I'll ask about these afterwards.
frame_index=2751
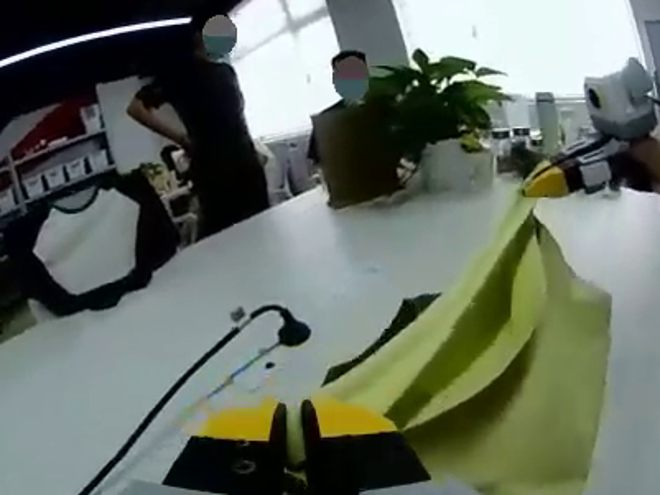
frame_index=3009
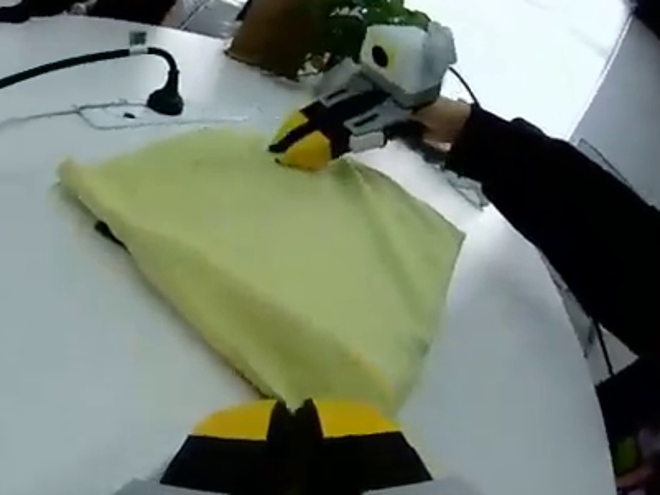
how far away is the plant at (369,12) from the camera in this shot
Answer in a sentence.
It's roughly 68.8 cm from the lens.
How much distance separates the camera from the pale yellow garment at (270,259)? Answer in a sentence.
Its depth is about 18.7 cm.
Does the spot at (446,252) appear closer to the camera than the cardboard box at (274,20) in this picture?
yes
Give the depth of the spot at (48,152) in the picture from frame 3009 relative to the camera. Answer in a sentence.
That's 15.7 cm.
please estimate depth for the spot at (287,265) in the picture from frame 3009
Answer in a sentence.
It's roughly 18.9 cm from the lens.
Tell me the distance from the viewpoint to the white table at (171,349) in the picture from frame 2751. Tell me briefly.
Roughly 41.6 cm from the viewpoint.
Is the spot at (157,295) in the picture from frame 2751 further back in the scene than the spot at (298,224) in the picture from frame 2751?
no
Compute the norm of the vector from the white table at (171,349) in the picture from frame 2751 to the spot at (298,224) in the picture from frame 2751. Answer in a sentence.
I get 48.2 cm.
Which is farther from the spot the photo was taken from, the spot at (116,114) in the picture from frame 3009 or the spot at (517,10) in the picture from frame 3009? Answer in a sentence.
The spot at (517,10) in the picture from frame 3009 is further.
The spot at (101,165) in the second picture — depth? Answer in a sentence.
I'd estimate 16.7 cm.
